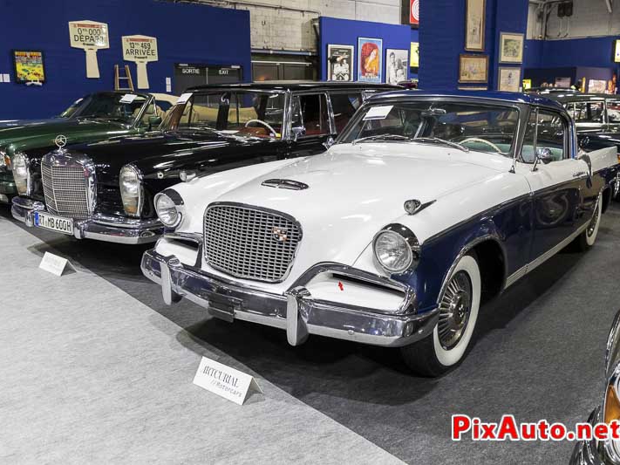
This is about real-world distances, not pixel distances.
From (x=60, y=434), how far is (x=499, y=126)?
10.3ft

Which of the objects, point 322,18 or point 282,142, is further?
point 322,18

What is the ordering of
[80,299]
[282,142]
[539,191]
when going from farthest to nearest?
1. [282,142]
2. [80,299]
3. [539,191]

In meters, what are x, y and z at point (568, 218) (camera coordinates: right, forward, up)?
(1.88, 4.18, 0.10)

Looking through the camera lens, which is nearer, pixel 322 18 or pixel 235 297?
pixel 235 297

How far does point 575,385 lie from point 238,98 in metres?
3.76

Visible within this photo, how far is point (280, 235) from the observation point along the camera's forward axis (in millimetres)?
2890

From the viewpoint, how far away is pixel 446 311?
9.68 ft

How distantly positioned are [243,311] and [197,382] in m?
0.50

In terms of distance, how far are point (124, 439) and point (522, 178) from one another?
2626mm

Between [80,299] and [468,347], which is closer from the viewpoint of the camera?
[468,347]

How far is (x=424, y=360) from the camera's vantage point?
115 inches

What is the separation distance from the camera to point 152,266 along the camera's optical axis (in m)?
3.43

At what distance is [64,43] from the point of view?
12.6 metres

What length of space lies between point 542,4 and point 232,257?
2733 cm

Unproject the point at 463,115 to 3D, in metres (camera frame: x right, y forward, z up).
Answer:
(1.05, 3.94, 0.80)

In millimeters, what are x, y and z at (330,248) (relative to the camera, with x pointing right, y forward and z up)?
(101, 2782, -75)

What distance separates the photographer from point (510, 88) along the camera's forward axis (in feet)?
35.6

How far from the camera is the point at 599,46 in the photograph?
78.0ft

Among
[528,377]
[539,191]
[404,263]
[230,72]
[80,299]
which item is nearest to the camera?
[404,263]

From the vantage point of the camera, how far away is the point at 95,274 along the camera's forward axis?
4919 mm

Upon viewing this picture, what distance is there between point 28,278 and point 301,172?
2.72 m

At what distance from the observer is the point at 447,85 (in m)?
10.1
